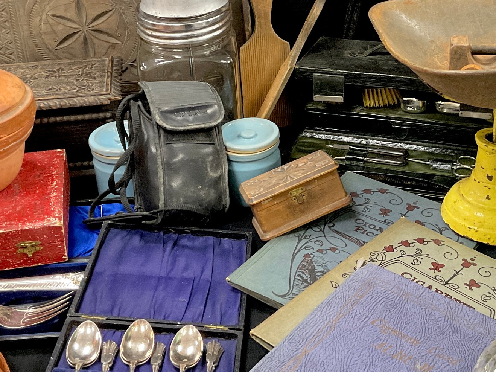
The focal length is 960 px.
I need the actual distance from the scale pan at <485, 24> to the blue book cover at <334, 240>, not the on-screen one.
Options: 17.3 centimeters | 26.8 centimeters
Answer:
26.8 centimeters
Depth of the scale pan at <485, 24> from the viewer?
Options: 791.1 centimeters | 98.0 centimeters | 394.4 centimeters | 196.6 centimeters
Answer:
98.0 centimeters
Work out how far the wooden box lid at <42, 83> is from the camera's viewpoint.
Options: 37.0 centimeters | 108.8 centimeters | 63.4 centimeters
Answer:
108.8 centimeters
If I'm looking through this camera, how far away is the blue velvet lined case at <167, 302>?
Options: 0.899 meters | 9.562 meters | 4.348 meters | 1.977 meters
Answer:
0.899 meters
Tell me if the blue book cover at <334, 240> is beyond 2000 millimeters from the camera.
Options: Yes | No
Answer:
No
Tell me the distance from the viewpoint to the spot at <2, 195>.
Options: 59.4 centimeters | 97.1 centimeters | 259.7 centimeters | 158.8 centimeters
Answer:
97.1 centimeters
